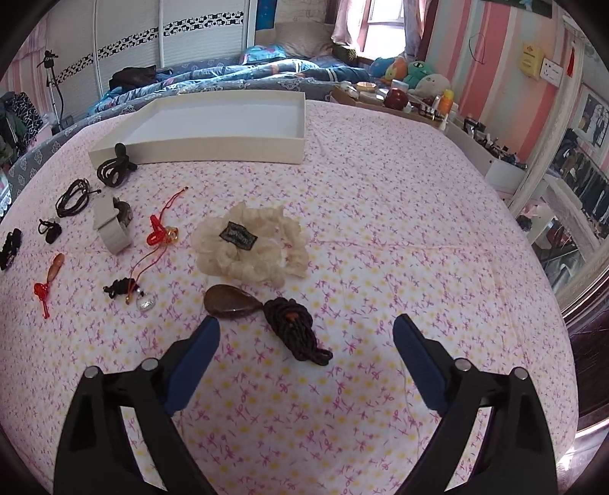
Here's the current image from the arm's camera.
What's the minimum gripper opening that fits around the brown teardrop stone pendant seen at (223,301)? A gripper closing on the brown teardrop stone pendant seen at (223,301) needs an opening of about 2.1 centimetres.
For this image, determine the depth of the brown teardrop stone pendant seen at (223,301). The range from the camera to the brown teardrop stone pendant seen at (223,301) is 14.3 centimetres.
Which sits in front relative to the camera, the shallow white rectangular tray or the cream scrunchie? Looking at the shallow white rectangular tray and the cream scrunchie, what sits nearer the lens is the cream scrunchie.
